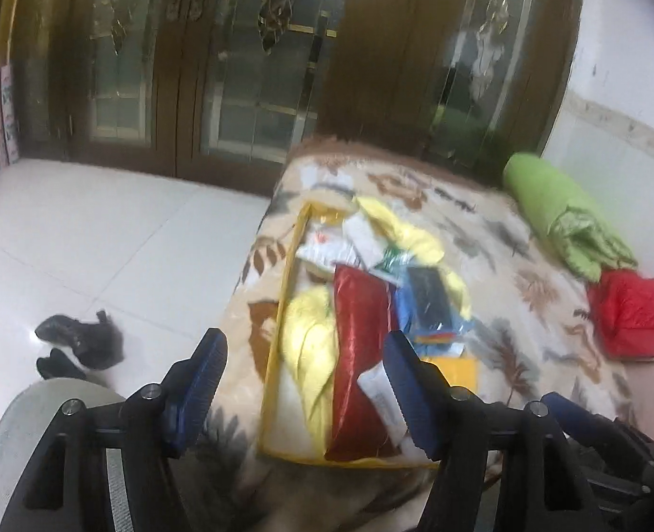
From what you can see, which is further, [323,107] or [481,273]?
[323,107]

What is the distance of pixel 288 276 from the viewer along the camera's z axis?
0.837 feet

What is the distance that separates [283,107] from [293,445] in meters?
1.174

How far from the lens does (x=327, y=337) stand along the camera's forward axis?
21.3 cm

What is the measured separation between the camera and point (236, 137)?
114.8 cm

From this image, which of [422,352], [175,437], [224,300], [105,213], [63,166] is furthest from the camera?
[63,166]

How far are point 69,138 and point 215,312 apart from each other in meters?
1.525

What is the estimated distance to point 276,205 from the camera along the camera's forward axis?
0.468 meters

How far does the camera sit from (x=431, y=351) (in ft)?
0.804

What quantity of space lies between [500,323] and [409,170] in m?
0.466

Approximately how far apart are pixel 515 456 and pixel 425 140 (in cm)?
122.2

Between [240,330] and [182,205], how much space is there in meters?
1.036

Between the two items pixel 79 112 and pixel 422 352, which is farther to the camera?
pixel 79 112

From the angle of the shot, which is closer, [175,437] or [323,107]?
[175,437]

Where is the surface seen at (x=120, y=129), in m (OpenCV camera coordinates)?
(-1.033, -0.701, 1.099)

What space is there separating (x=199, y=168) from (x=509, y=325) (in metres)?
1.337

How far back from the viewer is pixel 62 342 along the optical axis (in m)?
0.472

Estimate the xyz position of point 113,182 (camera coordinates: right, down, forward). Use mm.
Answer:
(-1050, -419, 1131)

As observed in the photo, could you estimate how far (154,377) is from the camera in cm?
56.7

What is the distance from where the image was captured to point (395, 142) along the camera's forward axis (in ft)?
3.597

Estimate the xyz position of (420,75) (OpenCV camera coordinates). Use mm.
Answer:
(372, -720, 906)

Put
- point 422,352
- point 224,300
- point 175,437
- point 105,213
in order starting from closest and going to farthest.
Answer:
point 175,437
point 422,352
point 224,300
point 105,213

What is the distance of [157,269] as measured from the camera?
32.31 inches
